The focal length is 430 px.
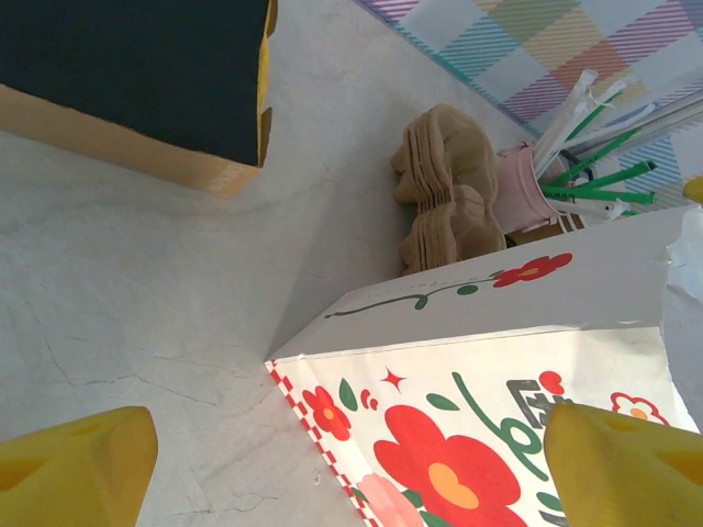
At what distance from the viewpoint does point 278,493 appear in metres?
0.317

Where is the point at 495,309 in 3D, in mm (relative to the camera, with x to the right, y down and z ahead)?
(69, 20, 196)

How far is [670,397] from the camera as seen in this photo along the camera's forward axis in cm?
13.6

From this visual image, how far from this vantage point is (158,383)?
0.934 feet

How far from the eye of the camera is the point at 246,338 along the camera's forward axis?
33.3 cm

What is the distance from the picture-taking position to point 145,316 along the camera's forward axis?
0.952 feet

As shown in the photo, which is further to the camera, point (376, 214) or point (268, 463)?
point (376, 214)

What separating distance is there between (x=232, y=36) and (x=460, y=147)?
0.873 feet

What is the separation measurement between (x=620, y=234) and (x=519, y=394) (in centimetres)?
9.0

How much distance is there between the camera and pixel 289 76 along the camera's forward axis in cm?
43.4

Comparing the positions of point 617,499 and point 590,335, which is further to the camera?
point 590,335

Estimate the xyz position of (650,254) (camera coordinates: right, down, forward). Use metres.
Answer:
(0.120, -0.004, 0.167)

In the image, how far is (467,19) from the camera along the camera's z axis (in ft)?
1.990

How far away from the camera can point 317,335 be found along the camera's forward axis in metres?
0.314

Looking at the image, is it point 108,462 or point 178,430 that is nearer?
point 108,462

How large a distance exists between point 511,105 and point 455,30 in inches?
8.47

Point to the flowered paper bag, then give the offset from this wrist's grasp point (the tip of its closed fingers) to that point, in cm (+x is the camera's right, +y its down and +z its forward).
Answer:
(483,440), offset (6.8, 5.2, 12.0)

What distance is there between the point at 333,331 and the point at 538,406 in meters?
0.150
